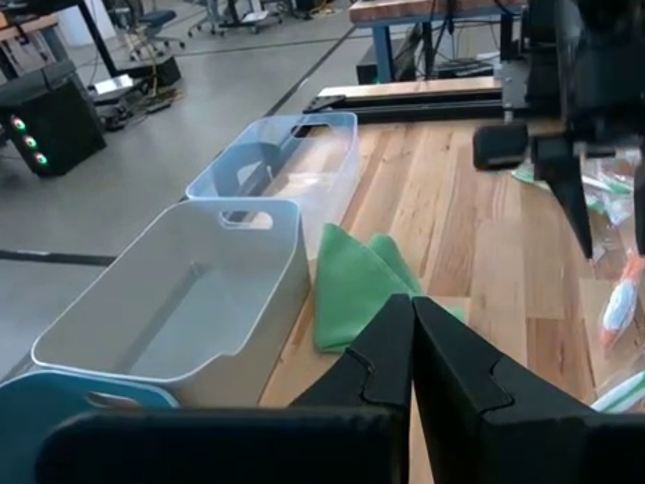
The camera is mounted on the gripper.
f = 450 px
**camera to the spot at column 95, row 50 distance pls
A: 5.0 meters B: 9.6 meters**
A

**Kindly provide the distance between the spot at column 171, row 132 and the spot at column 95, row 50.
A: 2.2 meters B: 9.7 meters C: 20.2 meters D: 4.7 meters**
A

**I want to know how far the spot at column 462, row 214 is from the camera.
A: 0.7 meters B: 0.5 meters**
B

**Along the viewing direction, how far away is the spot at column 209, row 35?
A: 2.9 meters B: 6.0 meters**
B

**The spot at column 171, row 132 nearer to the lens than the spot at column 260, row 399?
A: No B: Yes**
A

